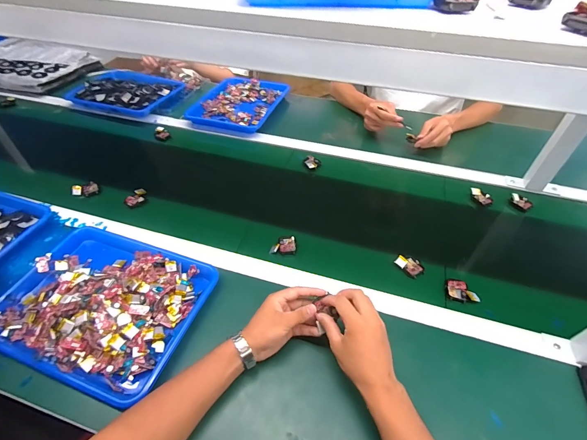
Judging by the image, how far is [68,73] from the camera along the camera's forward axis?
110.4cm

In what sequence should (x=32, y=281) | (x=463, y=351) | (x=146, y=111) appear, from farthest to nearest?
(x=146, y=111)
(x=32, y=281)
(x=463, y=351)

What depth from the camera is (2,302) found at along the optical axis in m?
0.524

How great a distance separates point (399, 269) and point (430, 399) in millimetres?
219

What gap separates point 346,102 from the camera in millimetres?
965

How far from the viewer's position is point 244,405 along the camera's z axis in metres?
0.432

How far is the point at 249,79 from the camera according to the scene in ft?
3.584

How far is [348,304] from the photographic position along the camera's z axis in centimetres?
42.2

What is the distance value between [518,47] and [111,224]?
73.2 centimetres

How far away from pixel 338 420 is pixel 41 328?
46.5 centimetres

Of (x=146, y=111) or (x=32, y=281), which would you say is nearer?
(x=32, y=281)

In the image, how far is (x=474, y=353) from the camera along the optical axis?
0.478 m

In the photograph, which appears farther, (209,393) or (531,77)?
(209,393)

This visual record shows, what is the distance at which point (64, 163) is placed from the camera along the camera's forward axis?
1.227m

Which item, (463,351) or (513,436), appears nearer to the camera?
(513,436)

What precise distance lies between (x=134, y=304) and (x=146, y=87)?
791 millimetres

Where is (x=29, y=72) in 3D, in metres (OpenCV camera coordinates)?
(-0.866, -0.483, 1.046)

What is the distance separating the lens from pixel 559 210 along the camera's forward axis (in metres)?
0.782

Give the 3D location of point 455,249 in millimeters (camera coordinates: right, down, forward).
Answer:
(495, 92, 953)

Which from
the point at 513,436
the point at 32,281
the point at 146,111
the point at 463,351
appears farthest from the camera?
the point at 146,111

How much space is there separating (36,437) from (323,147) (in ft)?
2.780

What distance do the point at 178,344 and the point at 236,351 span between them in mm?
102

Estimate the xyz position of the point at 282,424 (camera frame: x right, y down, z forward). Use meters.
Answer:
(-0.014, 0.279, 0.420)
